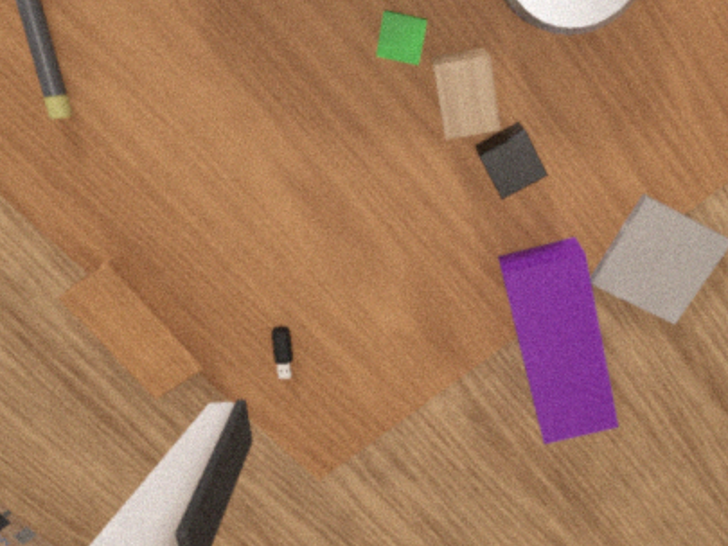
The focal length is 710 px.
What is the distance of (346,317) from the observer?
0.486 metres

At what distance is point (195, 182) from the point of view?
458 mm

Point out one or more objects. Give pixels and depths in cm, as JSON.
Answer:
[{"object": "plug", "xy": [283, 351], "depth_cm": 48.6}, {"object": "block", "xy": [466, 92], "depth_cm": 37.6}, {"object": "tile", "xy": [658, 259], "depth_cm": 44.5}]

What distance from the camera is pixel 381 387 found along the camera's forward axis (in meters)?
0.505

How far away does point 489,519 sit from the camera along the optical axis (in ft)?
1.787

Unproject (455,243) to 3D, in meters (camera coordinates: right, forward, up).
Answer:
(0.061, 0.460, 0.020)

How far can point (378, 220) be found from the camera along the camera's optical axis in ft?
1.503

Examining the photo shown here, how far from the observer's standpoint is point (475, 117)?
380mm

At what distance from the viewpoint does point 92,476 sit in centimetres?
55.1

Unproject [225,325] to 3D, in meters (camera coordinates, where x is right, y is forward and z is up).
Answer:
(-0.093, 0.495, -0.036)

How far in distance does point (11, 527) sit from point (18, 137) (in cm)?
133.3

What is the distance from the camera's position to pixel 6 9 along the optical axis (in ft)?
1.401
